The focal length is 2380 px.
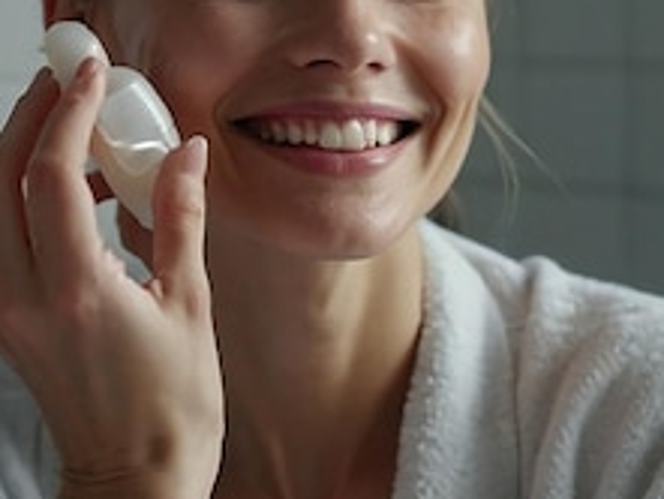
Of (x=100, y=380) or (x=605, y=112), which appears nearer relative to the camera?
(x=100, y=380)

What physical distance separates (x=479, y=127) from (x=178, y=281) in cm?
71

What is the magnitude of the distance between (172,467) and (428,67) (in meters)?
0.29

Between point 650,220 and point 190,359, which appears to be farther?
point 650,220

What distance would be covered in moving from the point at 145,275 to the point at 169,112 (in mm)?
193

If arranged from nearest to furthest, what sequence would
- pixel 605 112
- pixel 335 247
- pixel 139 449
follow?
pixel 139 449 < pixel 335 247 < pixel 605 112

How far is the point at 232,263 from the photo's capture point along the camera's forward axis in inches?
49.6

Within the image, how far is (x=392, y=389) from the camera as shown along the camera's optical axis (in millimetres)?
1293

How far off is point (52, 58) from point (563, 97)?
26.9 inches

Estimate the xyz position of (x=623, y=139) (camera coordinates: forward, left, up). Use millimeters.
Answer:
(1699, -207, 78)

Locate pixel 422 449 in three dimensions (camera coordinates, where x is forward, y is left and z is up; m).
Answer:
(1.23, -0.05, -0.10)

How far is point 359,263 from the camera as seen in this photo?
4.17ft

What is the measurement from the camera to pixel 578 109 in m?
1.70

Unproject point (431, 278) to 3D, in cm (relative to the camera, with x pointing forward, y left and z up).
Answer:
(130, -5, -2)

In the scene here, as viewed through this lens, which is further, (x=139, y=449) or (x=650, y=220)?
(x=650, y=220)

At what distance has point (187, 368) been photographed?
1.02 metres

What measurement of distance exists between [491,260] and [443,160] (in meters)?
0.13

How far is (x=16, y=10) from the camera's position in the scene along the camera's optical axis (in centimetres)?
190

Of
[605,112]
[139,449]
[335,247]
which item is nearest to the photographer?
[139,449]

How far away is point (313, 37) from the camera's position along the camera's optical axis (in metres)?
1.17

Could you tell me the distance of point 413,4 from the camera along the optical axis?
3.92 feet

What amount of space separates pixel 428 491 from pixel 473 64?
0.72 ft

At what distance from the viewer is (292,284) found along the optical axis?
125 centimetres
